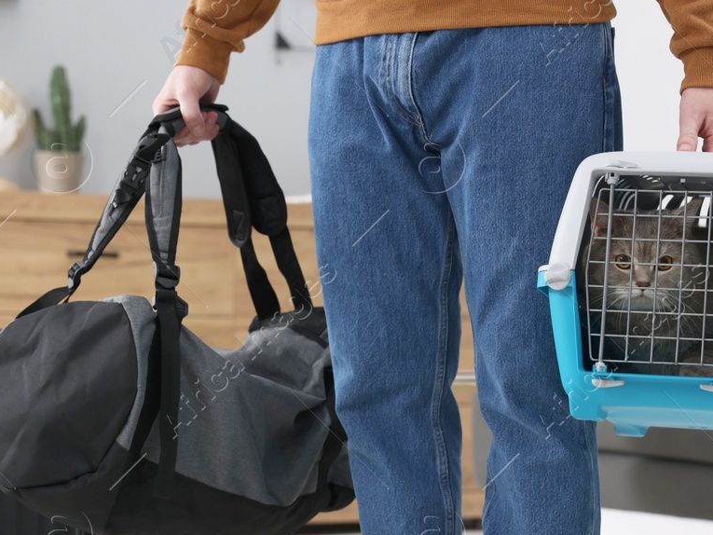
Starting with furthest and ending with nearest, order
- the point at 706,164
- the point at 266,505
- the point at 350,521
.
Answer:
the point at 350,521 → the point at 266,505 → the point at 706,164

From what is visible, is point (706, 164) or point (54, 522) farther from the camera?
point (54, 522)

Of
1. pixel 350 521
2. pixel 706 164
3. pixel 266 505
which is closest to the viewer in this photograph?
pixel 706 164

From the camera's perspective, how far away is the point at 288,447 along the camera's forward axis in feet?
5.27

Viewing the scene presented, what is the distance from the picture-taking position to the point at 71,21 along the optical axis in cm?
408

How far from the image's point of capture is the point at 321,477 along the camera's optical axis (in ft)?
5.32

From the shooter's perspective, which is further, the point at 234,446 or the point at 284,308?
the point at 284,308

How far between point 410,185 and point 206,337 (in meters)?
2.18

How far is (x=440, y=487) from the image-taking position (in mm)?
1563

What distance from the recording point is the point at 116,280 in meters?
3.60

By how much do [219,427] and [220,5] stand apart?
1.50 feet

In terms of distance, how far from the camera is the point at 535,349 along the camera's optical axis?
1.47 m

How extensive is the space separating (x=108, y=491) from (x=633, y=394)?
1.64 feet

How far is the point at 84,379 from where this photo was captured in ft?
4.83

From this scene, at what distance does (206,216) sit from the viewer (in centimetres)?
370

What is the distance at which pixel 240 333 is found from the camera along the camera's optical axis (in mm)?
3723

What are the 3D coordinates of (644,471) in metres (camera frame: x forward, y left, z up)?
(3.03, -0.55, -0.39)

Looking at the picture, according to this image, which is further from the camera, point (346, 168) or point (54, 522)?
point (54, 522)

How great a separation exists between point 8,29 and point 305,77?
87 cm

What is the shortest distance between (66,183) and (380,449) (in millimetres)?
2526

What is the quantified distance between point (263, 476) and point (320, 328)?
8.9 inches

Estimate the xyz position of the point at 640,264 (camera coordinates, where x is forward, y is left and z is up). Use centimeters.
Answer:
(133, -24, 0)

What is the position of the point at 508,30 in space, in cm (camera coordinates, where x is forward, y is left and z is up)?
(147, -14, 22)
